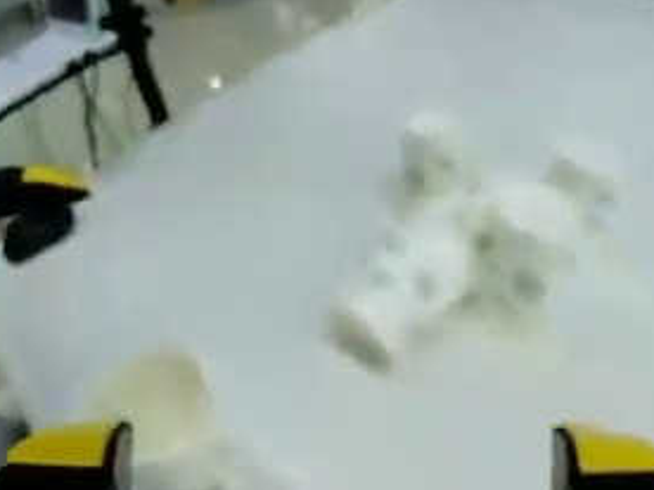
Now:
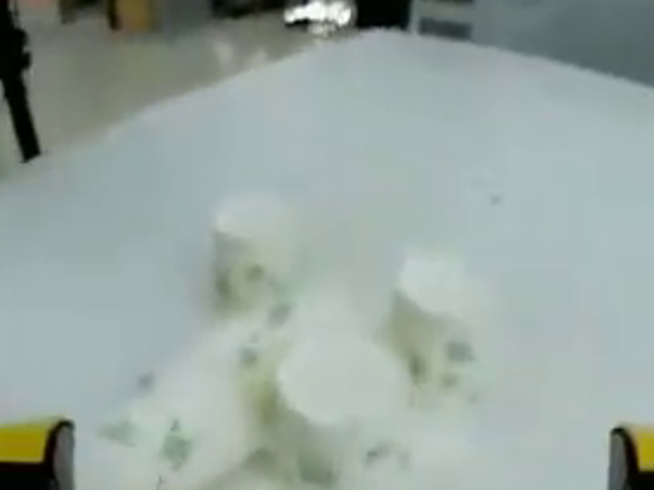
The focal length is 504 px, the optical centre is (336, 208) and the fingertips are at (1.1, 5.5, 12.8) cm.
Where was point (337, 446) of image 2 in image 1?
[545, 257]
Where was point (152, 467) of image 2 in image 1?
[411, 303]
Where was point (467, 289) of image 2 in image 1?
[604, 160]
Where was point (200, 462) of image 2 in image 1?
[439, 297]
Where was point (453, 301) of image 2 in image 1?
[598, 164]
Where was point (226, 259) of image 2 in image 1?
[415, 157]
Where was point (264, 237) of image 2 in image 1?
[445, 135]
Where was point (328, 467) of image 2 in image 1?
[538, 278]
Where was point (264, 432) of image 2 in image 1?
[480, 269]
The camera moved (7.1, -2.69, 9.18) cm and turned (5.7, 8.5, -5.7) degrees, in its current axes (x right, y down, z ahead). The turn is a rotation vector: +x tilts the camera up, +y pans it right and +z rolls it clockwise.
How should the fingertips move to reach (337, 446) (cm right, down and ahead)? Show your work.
Same point in image 1: (545, 257)
Lens distortion: too large to triangulate
Depth ≈ 17.6 cm
Right of the camera ≈ 0.0 cm
Down from the camera ≈ 9.0 cm
From the fingertips = (right, down, depth) - fingertips = (0.0, 9.0, 17.6) - (1.1, 5.5, 12.8) = (-1.1, 3.5, 4.8) cm
Would closing now pinch that exact spot? no
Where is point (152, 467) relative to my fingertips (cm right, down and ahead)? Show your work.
Same point in image 1: (411, 303)
Lens distortion: too large to triangulate
Depth ≈ 18.4 cm
Right of the camera ≈ -7.8 cm
Down from the camera ≈ 11.1 cm
From the fingertips = (right, down, depth) - fingertips = (-7.8, 11.1, 18.4) - (1.1, 5.5, 12.8) = (-8.9, 5.6, 5.6) cm
Would closing now pinch that exact spot? no
